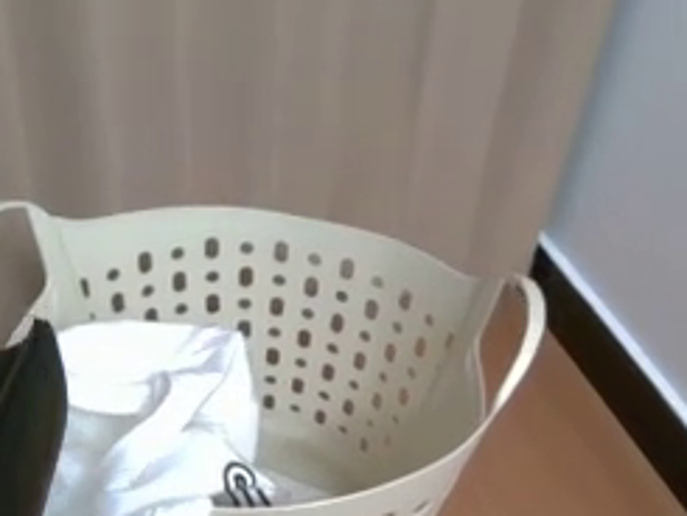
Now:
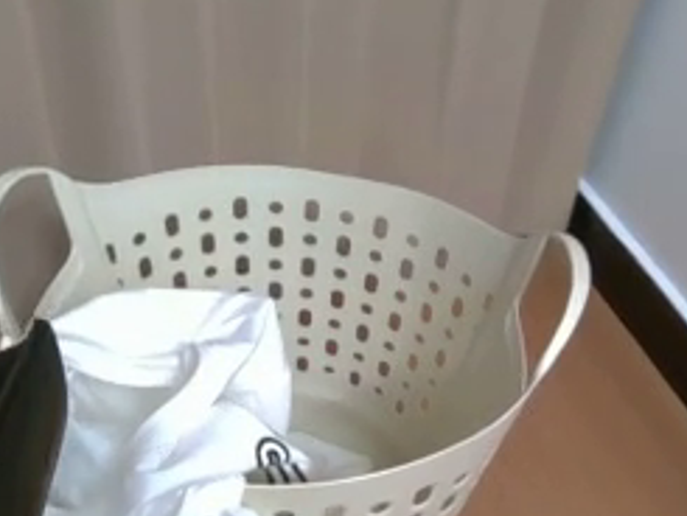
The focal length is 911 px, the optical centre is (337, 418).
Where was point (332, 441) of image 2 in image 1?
[297, 478]
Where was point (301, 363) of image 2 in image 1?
[268, 400]
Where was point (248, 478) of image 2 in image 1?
[214, 500]
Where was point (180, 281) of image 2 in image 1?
[152, 317]
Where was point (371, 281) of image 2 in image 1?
[337, 321]
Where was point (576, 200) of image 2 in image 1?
[536, 252]
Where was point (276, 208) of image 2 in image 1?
[246, 249]
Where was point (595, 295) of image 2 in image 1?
[552, 338]
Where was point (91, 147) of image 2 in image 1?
[67, 186]
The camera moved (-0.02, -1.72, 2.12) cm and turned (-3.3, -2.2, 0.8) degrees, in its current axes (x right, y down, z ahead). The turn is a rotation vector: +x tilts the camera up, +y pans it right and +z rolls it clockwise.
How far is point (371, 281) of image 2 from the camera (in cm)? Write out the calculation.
Match in image 1: (337, 321)
Lens distortion: small
Corrected for the turn = (337, 321) rotated by (3.3, 2.2, -0.8) degrees = (370, 267)
Shift in y = 267 − 281 = -14 px
Pixels from centre = 267 − 418 = -151 px
Depth = (focal length × move down − pixels from centre × move ahead) / shift = (911 × (-1.72) − (-151) × 2.12) / (-14) = (-1566.92 − (-320.12)) / (-14) = -1246.8 / (-14) = 89.1 cm
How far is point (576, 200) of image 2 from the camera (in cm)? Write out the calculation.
Match in image 1: (536, 252)
Lens distortion: small
Corrected for the turn = (536, 252) rotated by (3.3, 2.2, -0.8) degrees = (573, 192)
Shift in y = 192 − 200 = -8 px, too small to triangulate
Estimated depth ≈ 124.6 cm
